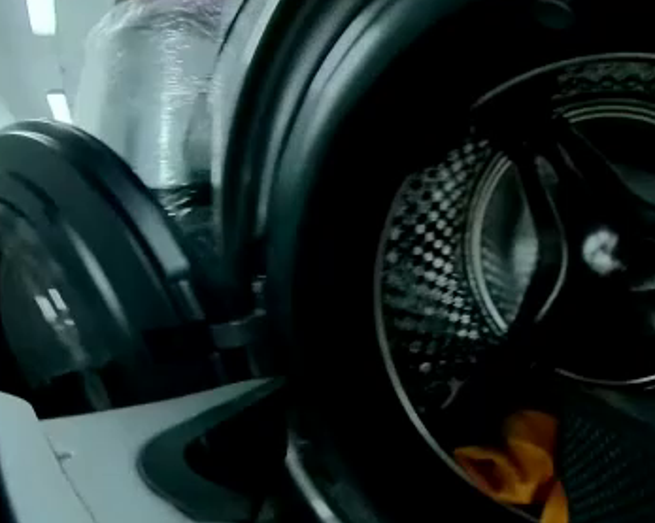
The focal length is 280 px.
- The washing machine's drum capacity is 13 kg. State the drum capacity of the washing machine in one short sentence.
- The washing machine's drum capacity is 13 kg.
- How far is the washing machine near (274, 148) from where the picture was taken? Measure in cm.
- Approximately 16.4 centimetres
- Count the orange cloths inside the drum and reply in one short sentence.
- There is one orange cloth inside the drum.
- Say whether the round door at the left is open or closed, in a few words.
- It is open.
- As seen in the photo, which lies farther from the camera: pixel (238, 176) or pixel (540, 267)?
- Pixel (540, 267)
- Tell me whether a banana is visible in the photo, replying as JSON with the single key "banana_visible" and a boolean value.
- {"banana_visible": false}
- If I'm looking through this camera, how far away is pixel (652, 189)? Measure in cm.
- Approximately 22.8 centimetres
